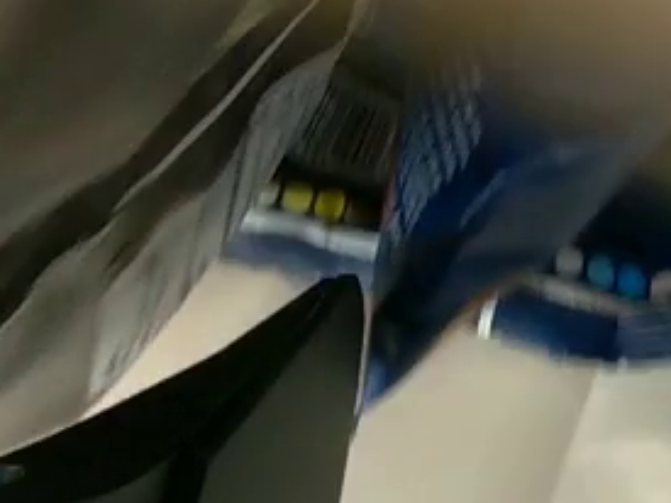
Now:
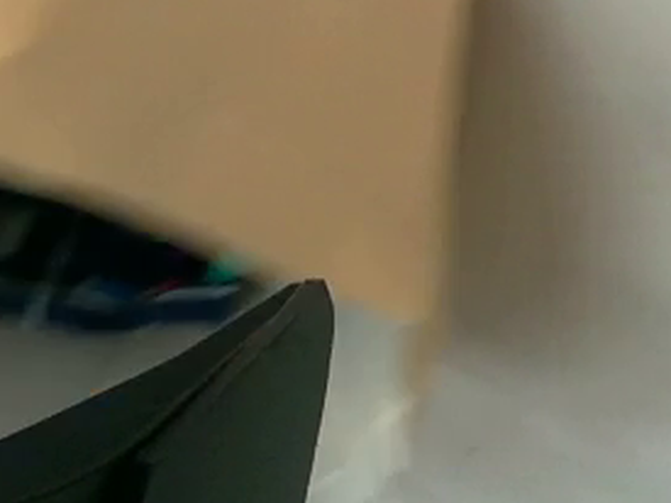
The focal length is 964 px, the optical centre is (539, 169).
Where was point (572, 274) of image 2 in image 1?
out of view
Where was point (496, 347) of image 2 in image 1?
out of view
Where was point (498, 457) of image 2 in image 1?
out of view
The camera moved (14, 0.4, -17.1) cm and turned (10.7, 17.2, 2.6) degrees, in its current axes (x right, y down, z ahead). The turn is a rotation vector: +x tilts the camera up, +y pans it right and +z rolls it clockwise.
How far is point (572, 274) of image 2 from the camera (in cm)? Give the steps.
Match in image 1: out of view, so can't triangulate
Depth ~ 33.5 cm
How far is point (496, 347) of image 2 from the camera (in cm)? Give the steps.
Match in image 1: out of view, so can't triangulate
Depth ~ 35.9 cm
